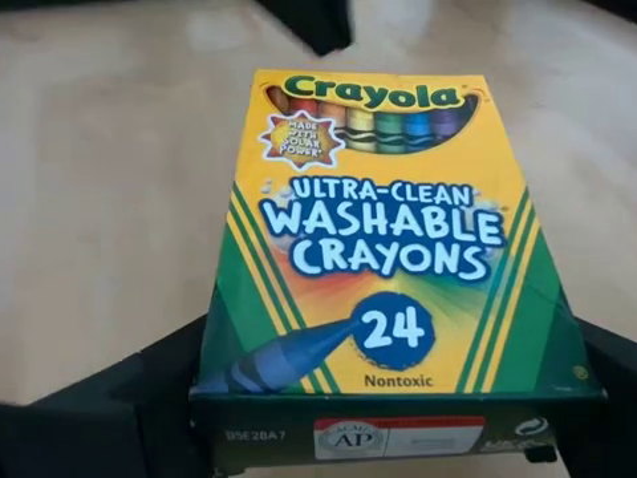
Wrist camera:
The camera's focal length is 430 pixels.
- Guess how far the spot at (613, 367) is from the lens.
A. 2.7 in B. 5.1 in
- A
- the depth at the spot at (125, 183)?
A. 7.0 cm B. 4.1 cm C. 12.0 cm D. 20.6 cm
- D
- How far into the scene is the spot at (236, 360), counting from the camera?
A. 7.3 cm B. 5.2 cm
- A
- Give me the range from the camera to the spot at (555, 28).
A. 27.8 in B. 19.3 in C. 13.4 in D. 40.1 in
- C
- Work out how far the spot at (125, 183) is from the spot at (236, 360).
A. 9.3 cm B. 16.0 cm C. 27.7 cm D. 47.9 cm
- B
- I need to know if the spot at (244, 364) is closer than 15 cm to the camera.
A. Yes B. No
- A
